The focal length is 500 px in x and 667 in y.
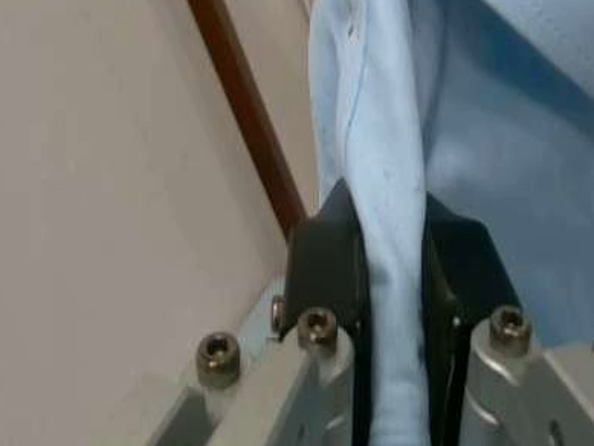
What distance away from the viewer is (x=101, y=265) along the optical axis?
0.589 m

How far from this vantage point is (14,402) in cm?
48.4

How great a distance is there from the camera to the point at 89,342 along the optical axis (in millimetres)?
561

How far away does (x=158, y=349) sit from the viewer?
638 millimetres

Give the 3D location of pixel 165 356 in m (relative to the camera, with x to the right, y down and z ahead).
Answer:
(-0.167, 0.128, 0.644)

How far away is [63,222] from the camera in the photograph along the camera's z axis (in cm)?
55.8

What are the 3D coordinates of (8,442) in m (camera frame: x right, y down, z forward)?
(-0.267, 0.152, 0.475)

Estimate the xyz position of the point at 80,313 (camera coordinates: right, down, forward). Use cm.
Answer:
(-23.6, 7.4, 55.6)

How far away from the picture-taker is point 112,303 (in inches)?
23.37

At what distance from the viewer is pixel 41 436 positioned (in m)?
0.500

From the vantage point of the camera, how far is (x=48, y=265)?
53.5 cm

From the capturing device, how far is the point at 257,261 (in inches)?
32.72
